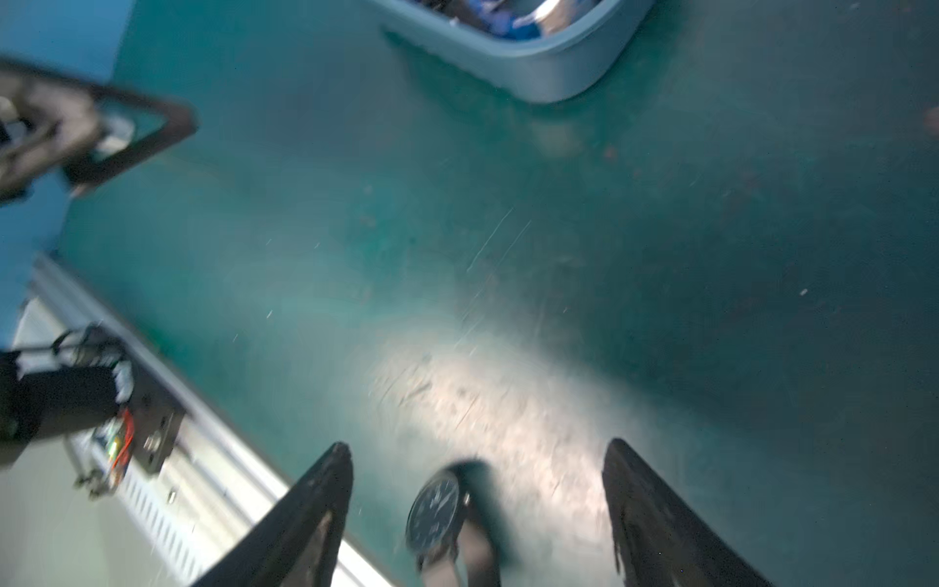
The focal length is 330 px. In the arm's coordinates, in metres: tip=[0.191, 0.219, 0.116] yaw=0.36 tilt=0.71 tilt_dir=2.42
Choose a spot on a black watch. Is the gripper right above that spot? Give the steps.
Black watch: pixel (445, 534)
Going straight down, the gripper lands at: (545, 403)
Offset right in the image: about -0.047 m
Offset up in the image: about -0.058 m
Image right, in the arm's axes = (cos(yaw), sin(yaw)) = (cos(0.36), sin(0.36)) = (0.936, 0.352)
Image up, in the arm's axes = (-sin(yaw), cos(yaw)) = (-0.352, 0.936)
Move = offset right * image right + offset up * image up = -0.047 * (0.936, 0.352) + (-0.058) * (-0.352, 0.936) = (-0.024, -0.071) m
Goal = tip + move = (0.191, 0.219) + (-0.024, -0.071) = (0.167, 0.148) m
Distance to move = sqrt((-0.024)^2 + (-0.071)^2) = 0.075 m
Lined up (within 0.02 m)? 0.075 >= 0.02, so no
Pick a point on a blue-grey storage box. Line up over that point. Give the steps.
Blue-grey storage box: pixel (549, 68)
Going straight down, the gripper lands at: (545, 403)
Offset right in the image: about 0.015 m
Offset up in the image: about 0.162 m
Image right, in the arm's axes = (cos(yaw), sin(yaw)) = (cos(0.36), sin(0.36)) = (0.936, 0.352)
Image up, in the arm's axes = (-sin(yaw), cos(yaw)) = (-0.352, 0.936)
Move = offset right * image right + offset up * image up = 0.015 * (0.936, 0.352) + 0.162 * (-0.352, 0.936) = (-0.043, 0.157) m
Goal = tip + move = (0.191, 0.219) + (-0.043, 0.157) = (0.148, 0.376) m
Distance to move = sqrt((-0.043)^2 + 0.157^2) = 0.163 m
Lined up before the move (within 0.02 m)? 0.163 >= 0.02, so no
